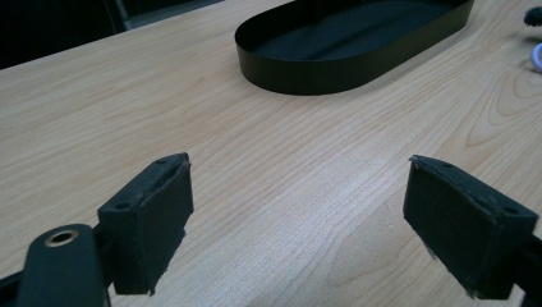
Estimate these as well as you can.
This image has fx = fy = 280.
the spot at pixel [142, 127] z-depth:
0.226m
sensor-to-spot at pixel [211, 182] distance:
0.175m
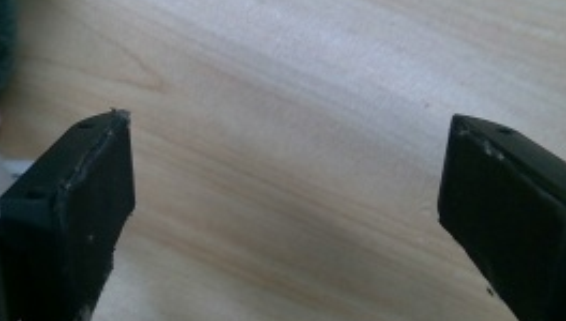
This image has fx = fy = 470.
the spot at pixel [412, 289] z-depth:
0.139m
sensor-to-spot at pixel [354, 110] distance:
0.142m
